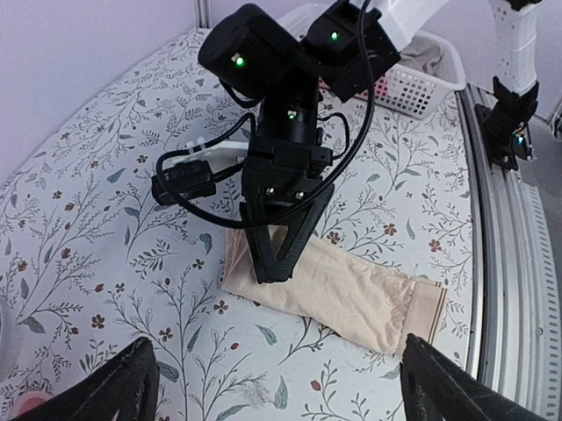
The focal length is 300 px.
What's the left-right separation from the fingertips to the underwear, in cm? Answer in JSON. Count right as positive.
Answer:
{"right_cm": 7.4}
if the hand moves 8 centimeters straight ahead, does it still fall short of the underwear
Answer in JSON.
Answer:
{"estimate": true}
